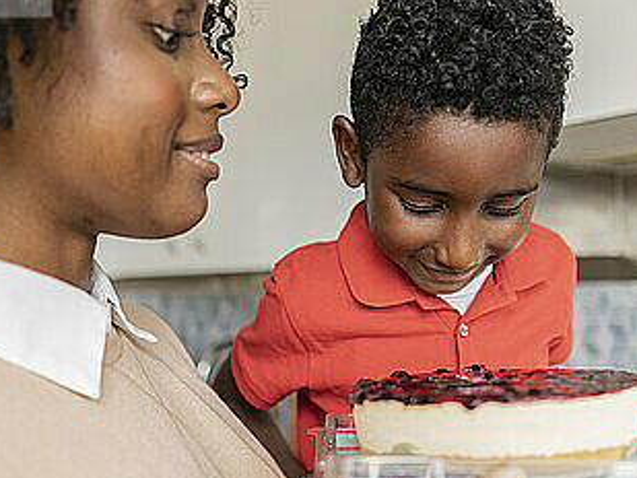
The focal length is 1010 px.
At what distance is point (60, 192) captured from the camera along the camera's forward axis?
0.57 meters

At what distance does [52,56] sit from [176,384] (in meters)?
0.26

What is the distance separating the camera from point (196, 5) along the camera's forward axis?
60 cm

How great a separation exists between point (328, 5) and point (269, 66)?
188 millimetres

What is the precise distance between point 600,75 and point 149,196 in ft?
2.74

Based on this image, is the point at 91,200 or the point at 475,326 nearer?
the point at 91,200

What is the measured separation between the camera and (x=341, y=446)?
73 cm

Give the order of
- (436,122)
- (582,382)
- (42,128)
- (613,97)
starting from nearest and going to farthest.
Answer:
(42,128)
(582,382)
(436,122)
(613,97)

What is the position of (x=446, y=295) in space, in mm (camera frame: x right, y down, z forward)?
(135, 60, 1059)

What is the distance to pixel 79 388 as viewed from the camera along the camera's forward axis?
0.56 meters

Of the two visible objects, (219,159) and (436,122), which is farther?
(219,159)

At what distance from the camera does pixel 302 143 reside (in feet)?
5.68

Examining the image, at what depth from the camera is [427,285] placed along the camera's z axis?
1.02 meters

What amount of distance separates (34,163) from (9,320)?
9 cm

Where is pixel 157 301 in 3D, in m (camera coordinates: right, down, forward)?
(-0.40, 0.16, 2.51)

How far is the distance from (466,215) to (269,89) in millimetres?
940

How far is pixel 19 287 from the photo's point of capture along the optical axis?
0.58 m

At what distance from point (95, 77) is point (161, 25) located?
5cm

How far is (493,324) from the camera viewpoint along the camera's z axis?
1046mm

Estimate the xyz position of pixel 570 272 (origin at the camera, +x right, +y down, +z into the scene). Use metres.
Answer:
(0.28, 0.04, 1.13)

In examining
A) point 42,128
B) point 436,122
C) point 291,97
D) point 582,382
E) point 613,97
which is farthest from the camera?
point 291,97

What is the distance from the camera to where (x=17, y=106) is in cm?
54

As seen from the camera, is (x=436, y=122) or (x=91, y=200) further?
(x=436, y=122)
